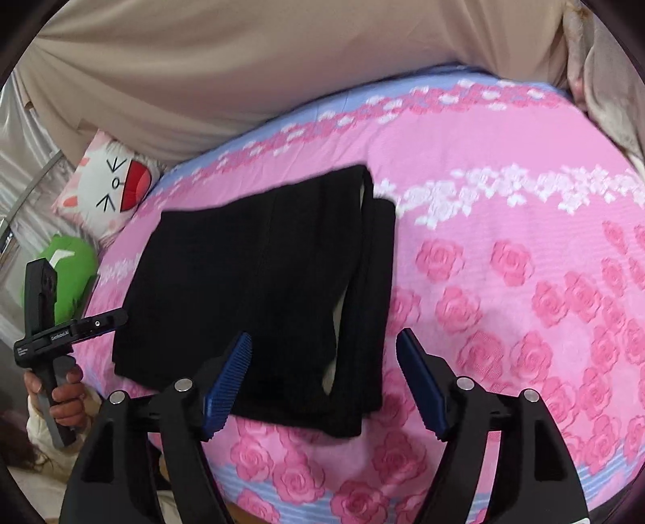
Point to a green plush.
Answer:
[72,267]

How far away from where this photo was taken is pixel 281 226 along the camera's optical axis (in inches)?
8.77

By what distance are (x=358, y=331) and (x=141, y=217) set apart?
0.695 m

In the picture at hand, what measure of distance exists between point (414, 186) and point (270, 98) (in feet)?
1.501

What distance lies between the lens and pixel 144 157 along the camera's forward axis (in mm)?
547

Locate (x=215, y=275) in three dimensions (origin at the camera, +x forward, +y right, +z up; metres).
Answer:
(0.222, -0.104, -0.005)

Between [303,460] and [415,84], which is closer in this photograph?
[303,460]

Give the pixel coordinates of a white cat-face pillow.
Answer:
[108,189]

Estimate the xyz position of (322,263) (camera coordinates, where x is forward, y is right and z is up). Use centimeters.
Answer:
(18.3, 0.0, 0.6)

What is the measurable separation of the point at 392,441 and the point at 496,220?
6.81 inches

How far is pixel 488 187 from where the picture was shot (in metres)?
0.178

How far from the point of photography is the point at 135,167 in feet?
1.891

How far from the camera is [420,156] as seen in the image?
231mm

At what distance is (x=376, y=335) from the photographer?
0.462 feet

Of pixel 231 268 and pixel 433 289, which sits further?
pixel 231 268

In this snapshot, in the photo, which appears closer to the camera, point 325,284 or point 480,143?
point 325,284

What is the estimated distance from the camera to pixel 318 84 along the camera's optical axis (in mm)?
424

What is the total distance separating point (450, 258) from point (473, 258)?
0.017 meters

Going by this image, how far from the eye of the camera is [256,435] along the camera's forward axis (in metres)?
0.133
